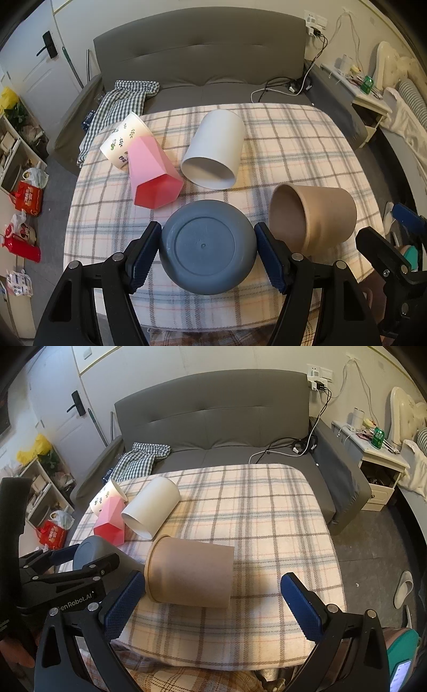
Taking depth into account, the leaf-printed paper cup at pixel x=125, y=138 and the desk at pixel x=293, y=148 are 28.0 centimetres apart.
The grey-blue cup at pixel x=207, y=247 and the white cup at pixel x=213, y=148 sit about 11.5 centimetres from each other.
From point x=221, y=63 to the pink faceted cup at pixel x=153, y=175 it is 77.6 centimetres.
Looking at the grey-blue cup at pixel x=207, y=247 and the white cup at pixel x=213, y=148, what sits nearer the lens is the grey-blue cup.
From where the picture was taken, the leaf-printed paper cup at pixel x=125, y=138 is about 22.2 centimetres away.
The z-distance from the camera to the pink faceted cup at pixel x=153, y=175 is 17.4 centimetres.
Comparing point x=81, y=113 with the desk at pixel x=293, y=148, the object at greater depth is point x=81, y=113.
The Euclidean distance from point x=224, y=44 to point x=140, y=77 measures 47.0 centimetres.
